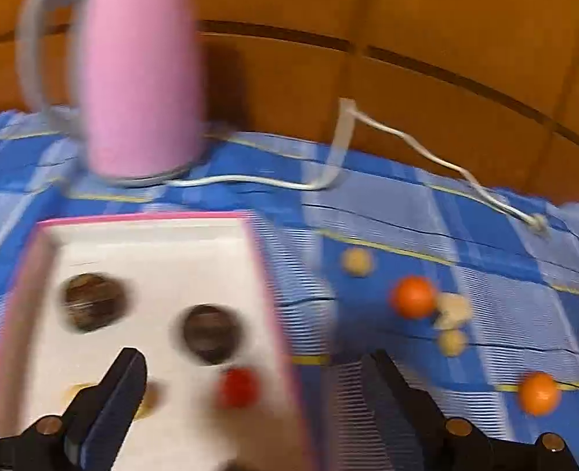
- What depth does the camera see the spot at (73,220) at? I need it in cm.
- 26.9 cm
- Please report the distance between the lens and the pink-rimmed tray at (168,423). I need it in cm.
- 18.6 cm
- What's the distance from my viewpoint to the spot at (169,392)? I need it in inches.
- 7.9 in
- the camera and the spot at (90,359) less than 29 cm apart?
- yes
